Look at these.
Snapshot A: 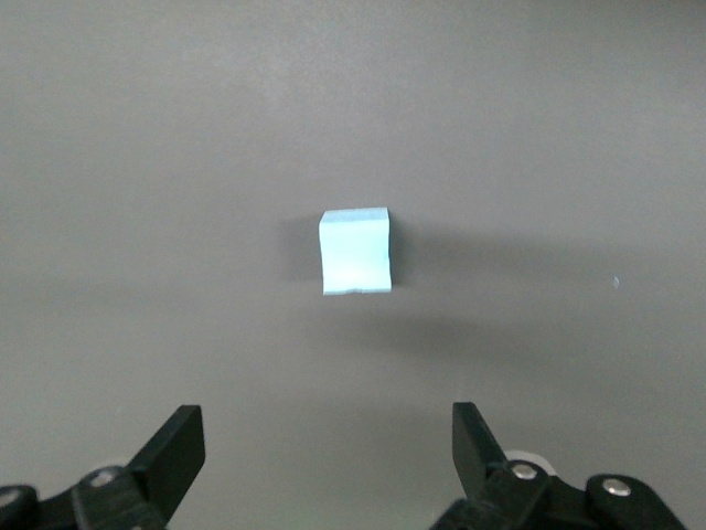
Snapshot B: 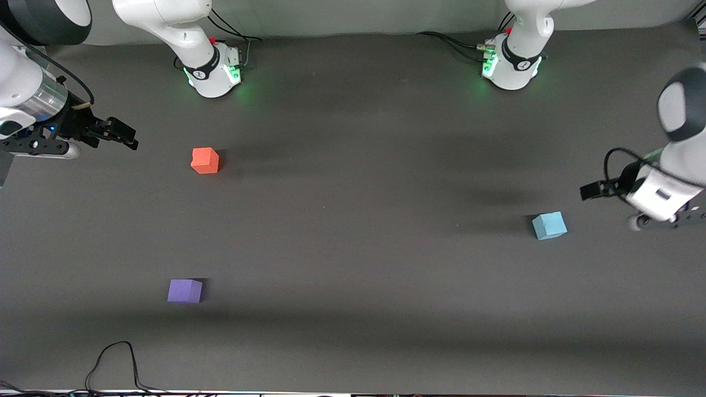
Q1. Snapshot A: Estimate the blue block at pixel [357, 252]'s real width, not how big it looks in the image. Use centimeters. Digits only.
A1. 6.2

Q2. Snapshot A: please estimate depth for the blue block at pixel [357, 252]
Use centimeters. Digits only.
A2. 37.9

